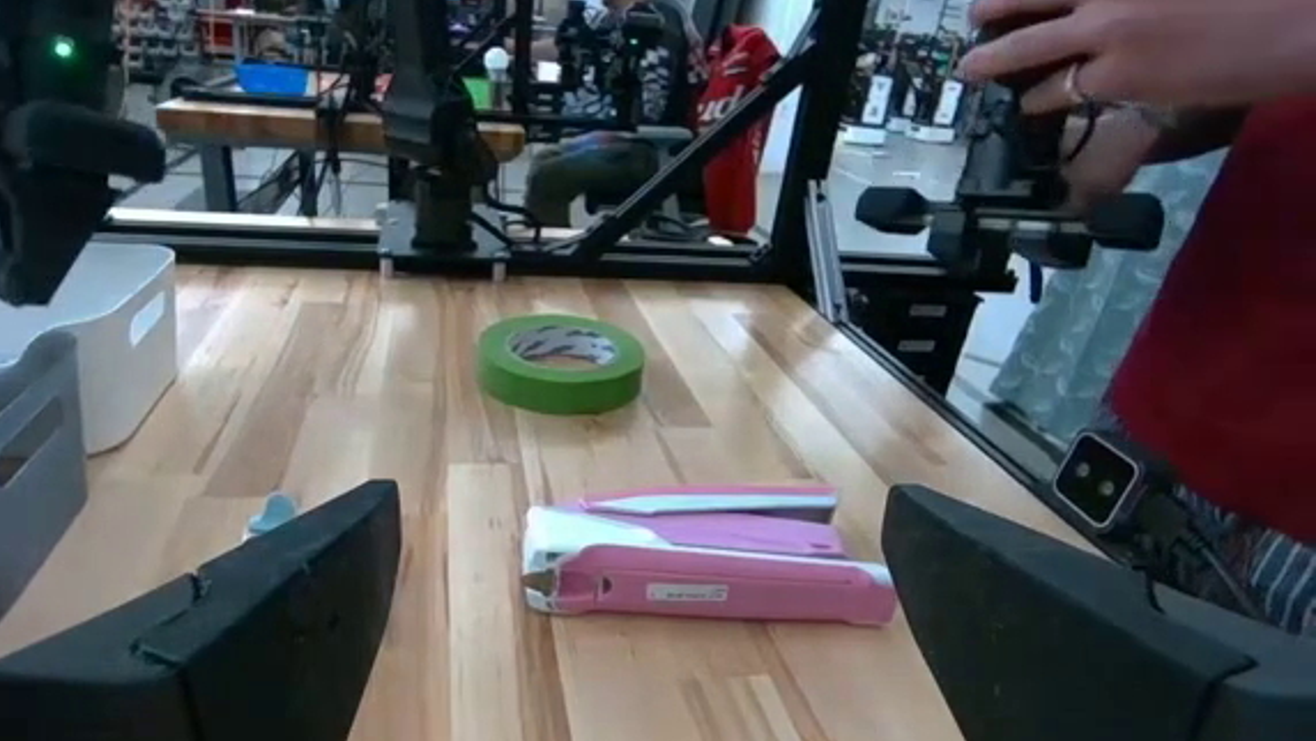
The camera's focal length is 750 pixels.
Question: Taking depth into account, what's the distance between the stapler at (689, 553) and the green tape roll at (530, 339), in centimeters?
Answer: 27.1 cm.

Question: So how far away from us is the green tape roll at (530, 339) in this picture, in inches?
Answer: 22.1 in.

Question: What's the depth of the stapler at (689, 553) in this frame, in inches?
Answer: 13.1 in.

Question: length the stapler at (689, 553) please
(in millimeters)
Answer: 152 mm.

